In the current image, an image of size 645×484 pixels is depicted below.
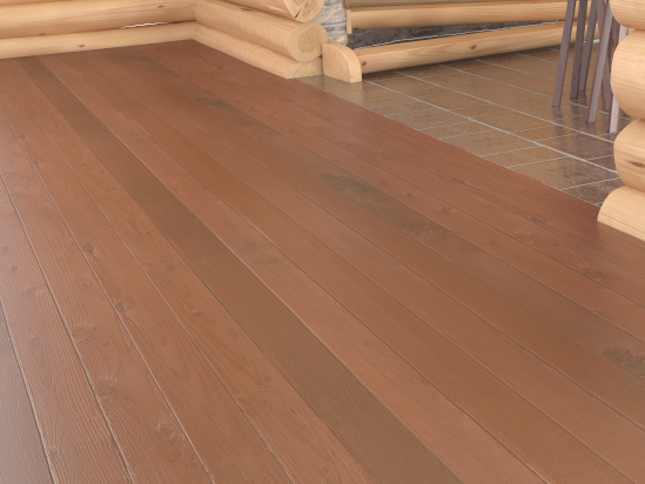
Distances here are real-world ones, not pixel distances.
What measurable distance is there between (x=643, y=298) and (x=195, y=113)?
4501 mm

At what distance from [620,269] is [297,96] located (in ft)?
14.0

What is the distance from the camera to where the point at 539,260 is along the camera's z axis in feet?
14.2

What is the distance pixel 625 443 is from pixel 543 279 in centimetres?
128

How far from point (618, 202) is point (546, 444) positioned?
78.7 inches

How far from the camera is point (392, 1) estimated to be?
9.57 meters

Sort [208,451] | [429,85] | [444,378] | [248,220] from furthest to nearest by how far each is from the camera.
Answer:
[429,85], [248,220], [444,378], [208,451]

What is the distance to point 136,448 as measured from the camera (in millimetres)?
3134

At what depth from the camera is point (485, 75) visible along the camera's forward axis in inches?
329

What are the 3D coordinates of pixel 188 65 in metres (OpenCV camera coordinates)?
(-1.24, -1.65, 9.76)

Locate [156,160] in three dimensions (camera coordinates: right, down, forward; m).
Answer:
(-1.00, -0.50, 6.40)

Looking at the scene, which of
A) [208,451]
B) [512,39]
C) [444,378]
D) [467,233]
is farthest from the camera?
[512,39]

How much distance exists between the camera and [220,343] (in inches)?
149

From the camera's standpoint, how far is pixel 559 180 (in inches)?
213

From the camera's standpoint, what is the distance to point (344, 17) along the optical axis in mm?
8815

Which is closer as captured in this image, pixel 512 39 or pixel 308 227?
pixel 308 227

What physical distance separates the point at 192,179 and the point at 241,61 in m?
4.06

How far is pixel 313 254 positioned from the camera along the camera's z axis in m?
4.60

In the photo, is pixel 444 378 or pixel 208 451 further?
pixel 444 378

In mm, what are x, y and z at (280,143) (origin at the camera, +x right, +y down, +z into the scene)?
(-264, -619, 6587)

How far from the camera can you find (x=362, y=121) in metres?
7.04

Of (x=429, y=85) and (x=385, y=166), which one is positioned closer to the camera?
(x=385, y=166)

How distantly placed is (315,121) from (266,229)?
2302mm
